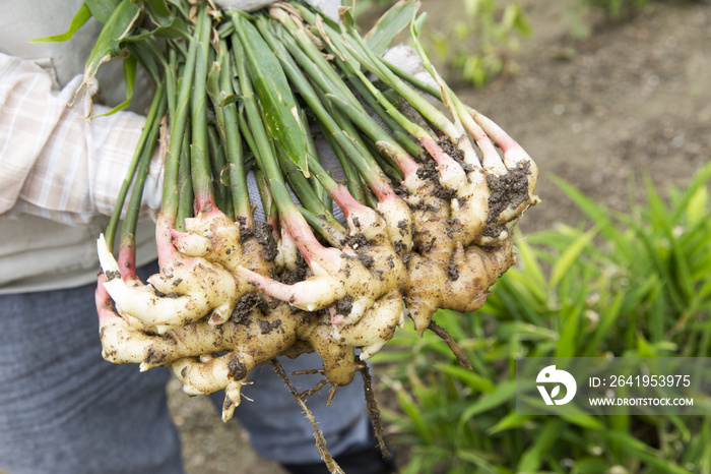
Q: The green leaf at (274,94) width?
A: Approx. 2.2 centimeters
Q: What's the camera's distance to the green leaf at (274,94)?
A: Approx. 63.4 centimeters
